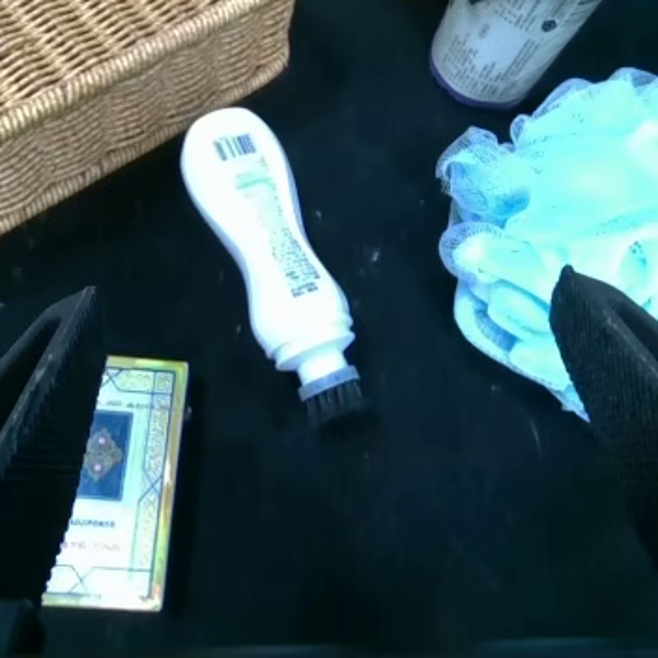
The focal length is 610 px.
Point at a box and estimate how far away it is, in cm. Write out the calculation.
Location: (120, 481)
Opposite edges: (104, 610), (130, 357)
Apparent span = √((130 - 104)² + (610 - 357)²) = 254 px
Real span ≈ 9.6 cm
Depth = focal length · real span / apparent span = 610 · 9.6 / 254 = 23.1 cm
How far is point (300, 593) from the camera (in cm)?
24.6
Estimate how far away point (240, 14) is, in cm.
26.1
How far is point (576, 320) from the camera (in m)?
0.11
